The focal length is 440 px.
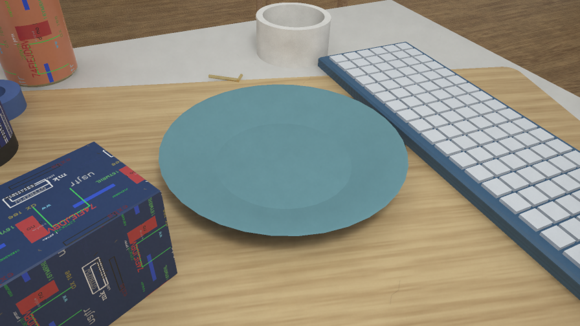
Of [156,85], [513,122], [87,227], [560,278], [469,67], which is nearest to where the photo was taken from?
[87,227]

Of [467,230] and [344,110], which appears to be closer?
[467,230]

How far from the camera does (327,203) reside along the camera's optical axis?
1.132ft

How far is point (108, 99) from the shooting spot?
0.465 meters

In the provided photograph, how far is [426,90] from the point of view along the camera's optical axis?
471 millimetres

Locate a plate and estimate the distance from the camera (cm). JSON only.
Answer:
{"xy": [283, 160], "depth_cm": 38.8}

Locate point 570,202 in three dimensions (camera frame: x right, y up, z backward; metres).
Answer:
(0.215, -0.030, -0.339)

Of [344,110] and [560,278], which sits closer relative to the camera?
[560,278]

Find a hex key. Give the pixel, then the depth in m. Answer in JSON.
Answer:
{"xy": [226, 77], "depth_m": 0.504}

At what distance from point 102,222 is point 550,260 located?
0.937 ft

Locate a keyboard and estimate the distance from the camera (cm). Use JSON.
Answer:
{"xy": [476, 149], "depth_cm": 38.9}

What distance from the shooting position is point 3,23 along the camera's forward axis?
43.1cm

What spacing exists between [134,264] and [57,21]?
327 mm

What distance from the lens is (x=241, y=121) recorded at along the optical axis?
0.427 metres

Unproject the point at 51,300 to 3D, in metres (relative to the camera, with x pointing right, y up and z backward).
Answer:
(-0.120, -0.069, -0.222)

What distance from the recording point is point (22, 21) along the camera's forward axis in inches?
17.09

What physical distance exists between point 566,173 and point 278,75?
308mm

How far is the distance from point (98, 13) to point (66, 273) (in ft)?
8.443

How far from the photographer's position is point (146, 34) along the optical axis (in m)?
2.252

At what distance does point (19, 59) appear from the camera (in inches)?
17.89
